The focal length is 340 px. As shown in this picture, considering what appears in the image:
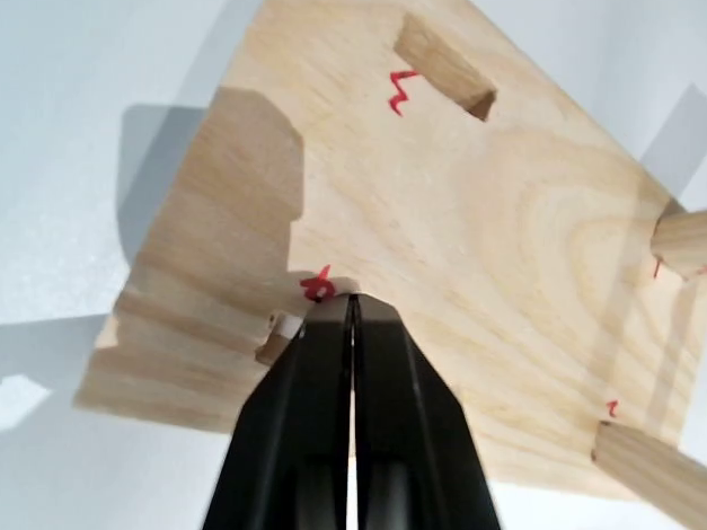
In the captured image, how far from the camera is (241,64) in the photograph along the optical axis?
0.298ft

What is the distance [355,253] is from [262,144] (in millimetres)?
39

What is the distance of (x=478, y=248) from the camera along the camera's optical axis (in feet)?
0.389

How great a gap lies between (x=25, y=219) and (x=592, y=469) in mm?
228

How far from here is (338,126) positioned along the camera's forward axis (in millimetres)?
101

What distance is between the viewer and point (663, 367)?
0.159 metres

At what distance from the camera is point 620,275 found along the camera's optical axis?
0.146 m

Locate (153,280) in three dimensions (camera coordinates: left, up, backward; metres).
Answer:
(0.049, -0.004, -0.084)

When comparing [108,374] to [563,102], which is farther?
[563,102]

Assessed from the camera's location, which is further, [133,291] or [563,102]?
[563,102]

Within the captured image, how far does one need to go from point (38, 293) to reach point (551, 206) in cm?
17.0

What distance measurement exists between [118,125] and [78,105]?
0.012 meters

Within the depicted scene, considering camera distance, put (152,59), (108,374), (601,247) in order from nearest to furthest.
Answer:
1. (108,374)
2. (152,59)
3. (601,247)

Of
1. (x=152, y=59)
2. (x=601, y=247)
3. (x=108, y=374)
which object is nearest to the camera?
(x=108, y=374)

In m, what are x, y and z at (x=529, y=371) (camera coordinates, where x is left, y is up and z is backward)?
(-0.067, -0.041, -0.129)

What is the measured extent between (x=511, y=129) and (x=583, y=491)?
0.508ft

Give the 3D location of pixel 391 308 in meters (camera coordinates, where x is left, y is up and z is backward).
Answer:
(-0.010, -0.011, -0.088)

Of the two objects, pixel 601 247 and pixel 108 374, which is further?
pixel 601 247

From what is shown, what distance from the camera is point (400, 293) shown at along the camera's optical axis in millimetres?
109

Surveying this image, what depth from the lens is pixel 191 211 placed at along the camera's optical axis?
87 millimetres

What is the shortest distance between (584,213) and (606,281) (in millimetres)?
31

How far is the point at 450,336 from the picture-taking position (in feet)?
0.380

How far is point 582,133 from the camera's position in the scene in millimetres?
135
